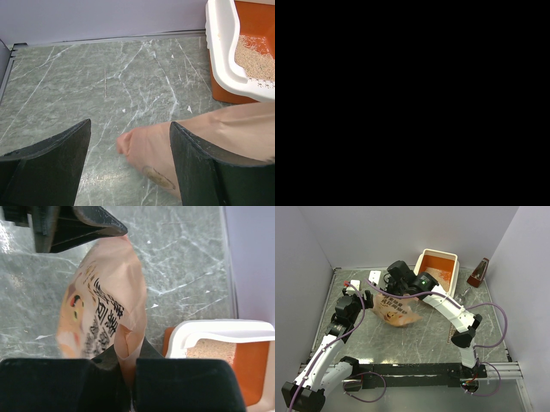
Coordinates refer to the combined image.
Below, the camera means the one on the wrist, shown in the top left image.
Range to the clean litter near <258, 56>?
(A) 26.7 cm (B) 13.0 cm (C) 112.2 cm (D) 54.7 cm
D
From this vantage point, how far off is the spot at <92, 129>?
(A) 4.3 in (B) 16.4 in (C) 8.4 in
B
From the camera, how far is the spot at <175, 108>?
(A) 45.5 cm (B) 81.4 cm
A
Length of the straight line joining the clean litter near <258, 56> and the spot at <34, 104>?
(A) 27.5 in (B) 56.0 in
A
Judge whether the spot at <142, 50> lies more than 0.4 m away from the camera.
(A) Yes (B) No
A
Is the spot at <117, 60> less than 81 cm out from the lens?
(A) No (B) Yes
B
